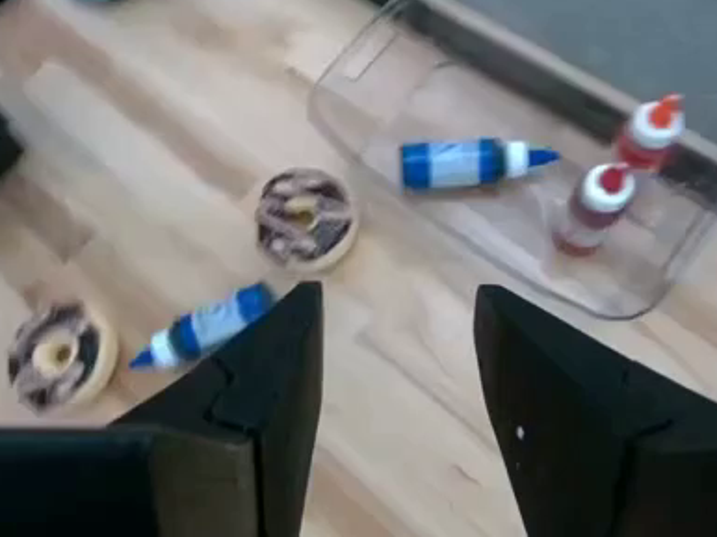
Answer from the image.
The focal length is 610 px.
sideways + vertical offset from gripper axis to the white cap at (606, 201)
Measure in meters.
Shift 0.148 meters right and 0.071 meters down.
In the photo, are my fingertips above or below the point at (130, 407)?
The fingertips appear above the point at (130, 407) in the photo.
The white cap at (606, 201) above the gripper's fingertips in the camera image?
Yes.
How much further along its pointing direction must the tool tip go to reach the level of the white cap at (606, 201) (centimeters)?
24.9 centimeters or so.
